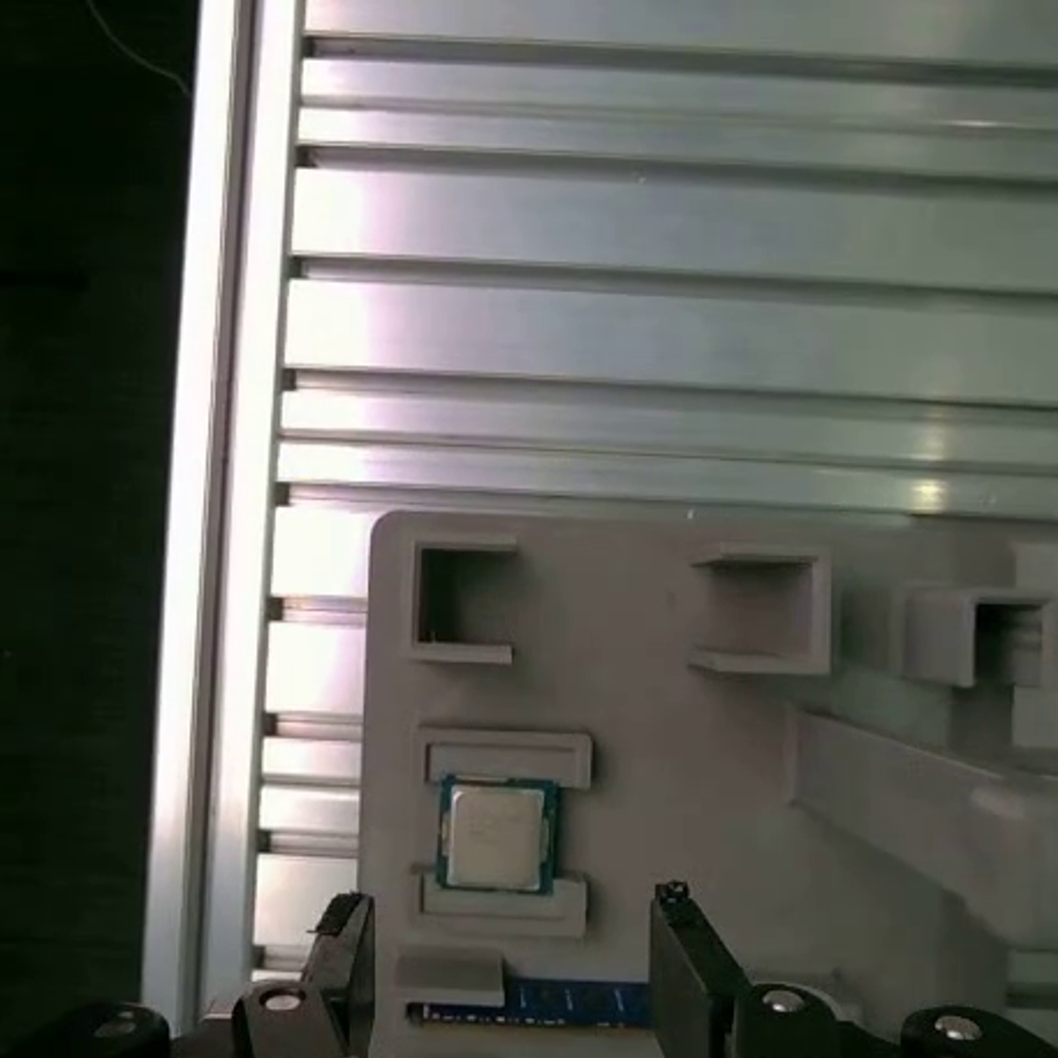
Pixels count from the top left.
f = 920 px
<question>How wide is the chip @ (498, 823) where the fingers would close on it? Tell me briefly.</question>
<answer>The true width of the chip @ (498, 823) is 3.6 centimetres.</answer>
